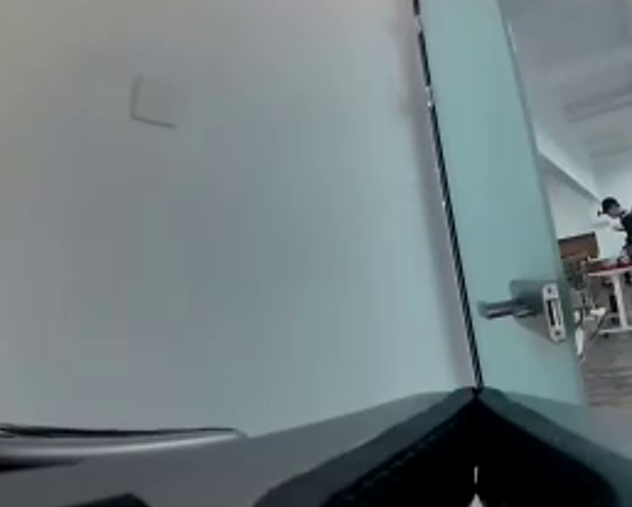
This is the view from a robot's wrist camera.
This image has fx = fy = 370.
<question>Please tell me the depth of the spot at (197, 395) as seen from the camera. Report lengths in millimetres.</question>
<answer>695 mm</answer>
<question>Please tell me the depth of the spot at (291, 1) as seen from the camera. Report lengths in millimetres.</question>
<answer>939 mm</answer>
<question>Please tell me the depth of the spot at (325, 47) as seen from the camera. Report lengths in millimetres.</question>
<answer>1011 mm</answer>
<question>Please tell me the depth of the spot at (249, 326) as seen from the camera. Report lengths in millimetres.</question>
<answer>782 mm</answer>
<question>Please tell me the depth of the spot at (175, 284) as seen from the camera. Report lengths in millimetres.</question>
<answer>703 mm</answer>
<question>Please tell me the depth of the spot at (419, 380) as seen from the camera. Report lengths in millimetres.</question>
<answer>1078 mm</answer>
